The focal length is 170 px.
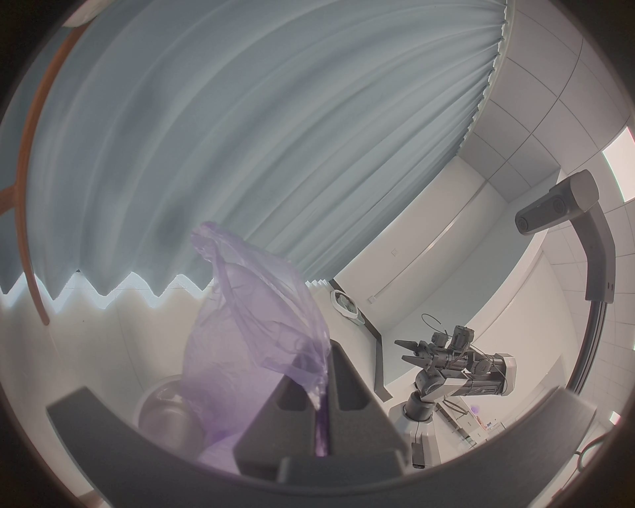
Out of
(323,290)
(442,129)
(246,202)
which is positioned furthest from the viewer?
(323,290)

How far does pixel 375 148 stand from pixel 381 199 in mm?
606

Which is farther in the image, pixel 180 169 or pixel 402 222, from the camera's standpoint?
pixel 402 222

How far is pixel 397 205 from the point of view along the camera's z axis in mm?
1683

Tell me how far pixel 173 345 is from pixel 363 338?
178.4 cm

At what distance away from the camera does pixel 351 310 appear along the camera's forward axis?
1.925 meters

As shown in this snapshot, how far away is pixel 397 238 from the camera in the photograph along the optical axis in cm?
210.7

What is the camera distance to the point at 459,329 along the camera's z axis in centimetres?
35.1

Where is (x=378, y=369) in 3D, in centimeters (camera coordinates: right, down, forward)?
(57.5, 106.8, 135.0)

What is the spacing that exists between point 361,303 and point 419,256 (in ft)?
3.176

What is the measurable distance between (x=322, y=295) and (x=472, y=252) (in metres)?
2.014

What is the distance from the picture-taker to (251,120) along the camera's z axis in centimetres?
32.6

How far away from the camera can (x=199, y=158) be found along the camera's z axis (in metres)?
0.349

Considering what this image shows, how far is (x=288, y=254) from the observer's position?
99.9 cm

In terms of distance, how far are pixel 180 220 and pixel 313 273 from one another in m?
1.271

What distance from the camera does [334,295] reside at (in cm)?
205.1

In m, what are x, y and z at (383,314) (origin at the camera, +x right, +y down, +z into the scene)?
(0.866, 0.779, 2.085)

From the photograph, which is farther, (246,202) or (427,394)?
(246,202)

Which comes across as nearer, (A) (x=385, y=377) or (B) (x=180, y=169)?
(B) (x=180, y=169)

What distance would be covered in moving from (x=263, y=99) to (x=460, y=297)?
194.5cm

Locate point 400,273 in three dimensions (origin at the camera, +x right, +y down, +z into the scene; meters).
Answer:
(1.074, 0.245, 2.074)

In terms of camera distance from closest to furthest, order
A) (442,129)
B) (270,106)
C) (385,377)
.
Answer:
(270,106)
(442,129)
(385,377)

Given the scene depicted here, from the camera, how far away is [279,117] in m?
0.324
